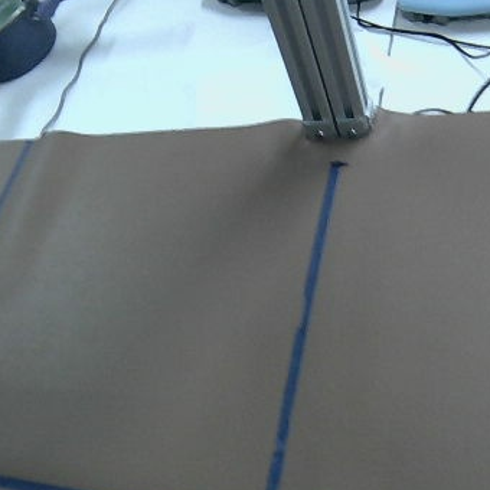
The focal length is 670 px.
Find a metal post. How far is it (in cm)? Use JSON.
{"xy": [307, 33], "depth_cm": 56.2}
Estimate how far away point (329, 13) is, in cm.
54.2
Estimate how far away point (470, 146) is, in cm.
60.9
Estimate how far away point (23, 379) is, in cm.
62.0
